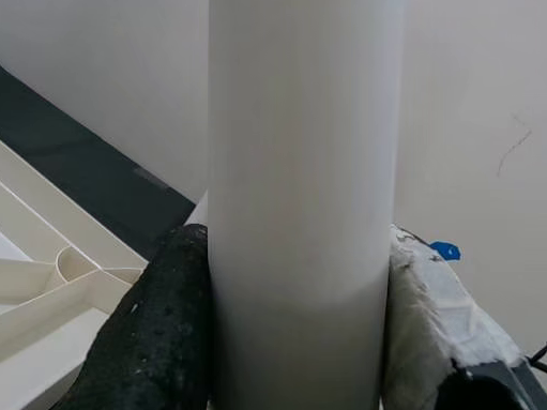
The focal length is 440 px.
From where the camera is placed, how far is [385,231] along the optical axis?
0.069m

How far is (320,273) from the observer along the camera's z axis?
0.211 feet

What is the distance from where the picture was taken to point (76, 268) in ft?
1.075

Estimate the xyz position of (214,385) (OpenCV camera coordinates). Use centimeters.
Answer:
(-1.0, 3.2, 7.6)

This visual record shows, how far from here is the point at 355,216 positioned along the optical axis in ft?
0.211

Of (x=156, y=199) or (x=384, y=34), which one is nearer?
(x=384, y=34)

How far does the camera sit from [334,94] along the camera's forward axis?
6.0 centimetres

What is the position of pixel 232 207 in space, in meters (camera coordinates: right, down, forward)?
(-0.006, 0.000, 0.066)

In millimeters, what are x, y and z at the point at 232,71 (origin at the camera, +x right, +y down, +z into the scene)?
(-6, -19, 62)

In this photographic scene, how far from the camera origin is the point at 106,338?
0.060m

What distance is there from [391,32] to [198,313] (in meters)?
0.050

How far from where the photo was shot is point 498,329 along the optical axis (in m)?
0.062

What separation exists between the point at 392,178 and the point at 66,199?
355 millimetres

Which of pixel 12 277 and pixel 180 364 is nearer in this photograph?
pixel 180 364

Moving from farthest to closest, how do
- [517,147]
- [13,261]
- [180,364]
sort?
1. [517,147]
2. [13,261]
3. [180,364]

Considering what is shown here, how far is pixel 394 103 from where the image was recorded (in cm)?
6.6

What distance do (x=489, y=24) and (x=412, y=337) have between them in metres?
0.593

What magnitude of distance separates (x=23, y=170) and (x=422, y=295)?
384 mm

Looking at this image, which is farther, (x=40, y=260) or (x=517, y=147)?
(x=517, y=147)

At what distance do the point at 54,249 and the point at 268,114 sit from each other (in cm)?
31.8

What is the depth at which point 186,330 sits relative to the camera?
61 millimetres

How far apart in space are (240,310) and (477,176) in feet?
1.935

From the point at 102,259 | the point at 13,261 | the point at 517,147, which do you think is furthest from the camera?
the point at 517,147
